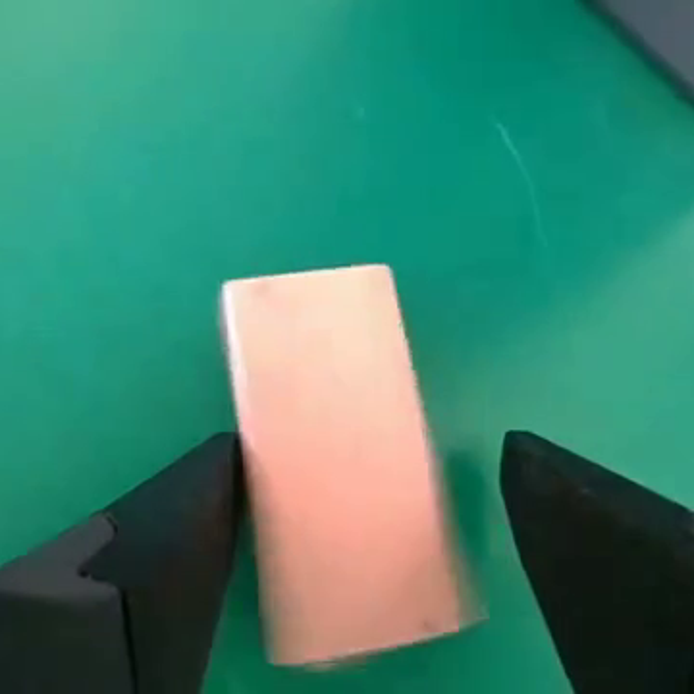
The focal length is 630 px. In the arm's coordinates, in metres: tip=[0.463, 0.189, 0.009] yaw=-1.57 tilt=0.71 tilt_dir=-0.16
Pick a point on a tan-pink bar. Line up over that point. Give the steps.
Tan-pink bar: pixel (363, 575)
Going straight down, the gripper lands at: (367, 457)
Offset right in the image ≈ -0.003 m
Offset up in the image ≈ -0.019 m
Image right, in the arm's axes = (cos(yaw), sin(yaw)) = (cos(-1.57), sin(-1.57)) = (0.001, -1.000)
Image up, in the arm's axes = (-sin(yaw), cos(yaw)) = (1.000, 0.001)
Move = offset right × image right + offset up × image up = -0.003 × (0.001, -1.000) + (-0.019) × (1.000, 0.001) = (-0.019, 0.003) m
Goal = tip + move = (0.463, 0.189) + (-0.019, 0.003) = (0.444, 0.192) m
Distance to move = √((-0.019)² + 0.003²) = 0.019 m
Lined up already (within 0.02 m)? 0.019 < 0.02, so yes
